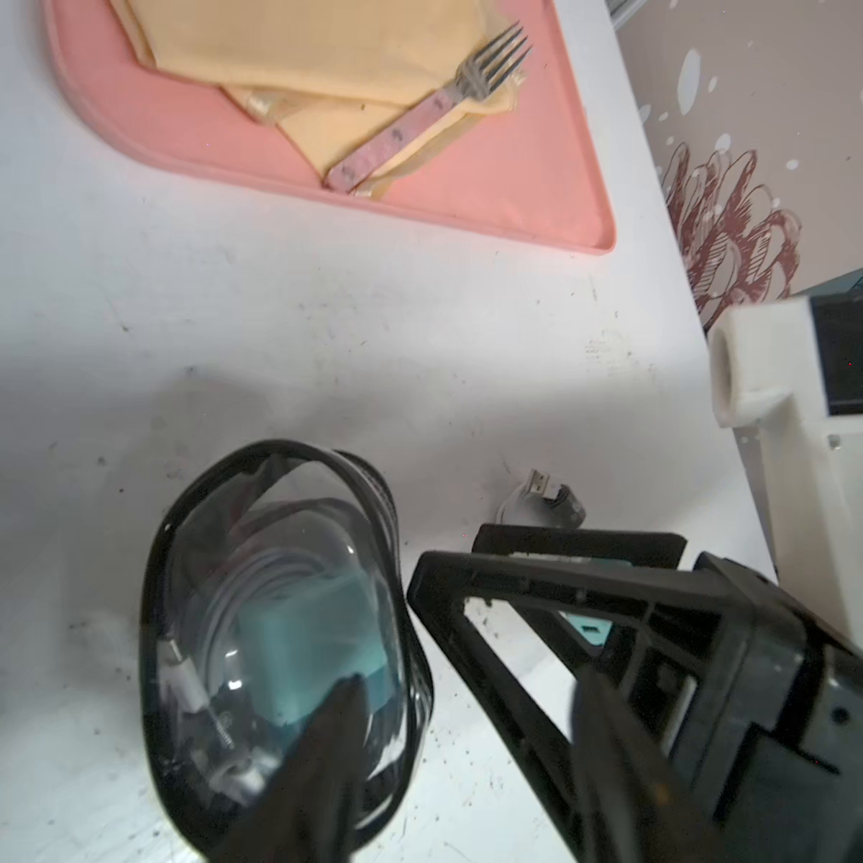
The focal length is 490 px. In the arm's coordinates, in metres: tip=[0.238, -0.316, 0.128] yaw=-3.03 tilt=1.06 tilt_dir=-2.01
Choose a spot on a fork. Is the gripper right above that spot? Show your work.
Fork: pixel (493, 64)
Spot straight below the gripper: (251, 664)
Error right in the picture: about 0.099 m
Error up in the picture: about 0.356 m
Picture right, in the arm's axes = (cos(yaw), sin(yaw)) = (cos(-3.03), sin(-3.03)) = (-0.994, -0.111)
Picture up, in the arm's axes = (-sin(yaw), cos(yaw)) = (0.111, -0.994)
Move = error right * picture right + error up * picture up = 0.099 * (-0.994, -0.111) + 0.356 * (0.111, -0.994) = (-0.059, -0.365) m
Target = tip + move = (0.238, -0.316) + (-0.059, -0.365) = (0.179, -0.681) m
Distance to move = sqrt((-0.059)^2 + (-0.365)^2) = 0.370 m
Lined up (within 0.02 m)? 0.370 >= 0.02, so no
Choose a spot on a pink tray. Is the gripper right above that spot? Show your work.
Pink tray: pixel (512, 181)
Spot straight below the gripper: (251, 664)
Error right in the picture: about 0.132 m
Error up in the picture: about 0.291 m
Picture right, in the arm's axes = (cos(yaw), sin(yaw)) = (cos(-3.03), sin(-3.03)) = (-0.994, -0.111)
Picture up, in the arm's axes = (-sin(yaw), cos(yaw)) = (0.111, -0.994)
Move = error right * picture right + error up * picture up = 0.132 * (-0.994, -0.111) + 0.291 * (0.111, -0.994) = (-0.099, -0.304) m
Target = tip + move = (0.238, -0.316) + (-0.099, -0.304) = (0.139, -0.620) m
Distance to move = sqrt((-0.099)^2 + (-0.304)^2) = 0.320 m
Lined up (within 0.02 m)? 0.320 >= 0.02, so no
